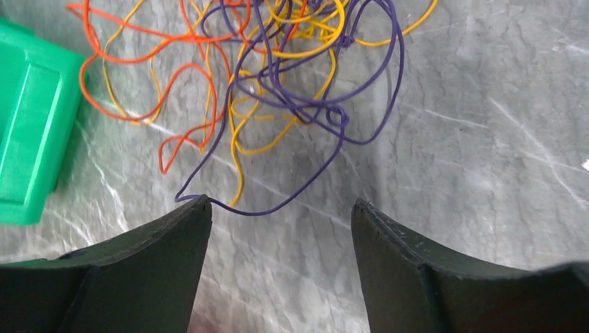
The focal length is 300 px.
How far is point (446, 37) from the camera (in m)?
0.16
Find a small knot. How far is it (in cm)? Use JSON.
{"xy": [349, 39], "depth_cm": 16.9}
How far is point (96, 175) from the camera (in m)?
0.22
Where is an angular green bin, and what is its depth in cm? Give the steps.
Pixel: (39, 88)
Endpoints: (42, 40), (42, 213)
Span in pixels = 213 - 40 = 173 px
Real span: about 11.3 cm
Depth = focal length * real span / span in pixels = 300 * 11.3 / 173 = 19.6 cm
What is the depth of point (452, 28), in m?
0.16
